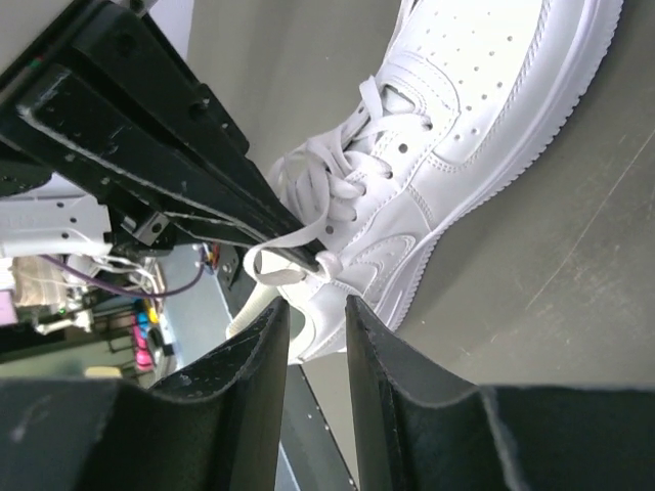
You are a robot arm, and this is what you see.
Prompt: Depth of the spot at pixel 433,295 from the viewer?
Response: 270 mm.

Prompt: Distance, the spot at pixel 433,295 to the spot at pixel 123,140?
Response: 204 mm.

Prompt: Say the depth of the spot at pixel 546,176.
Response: 198 mm.

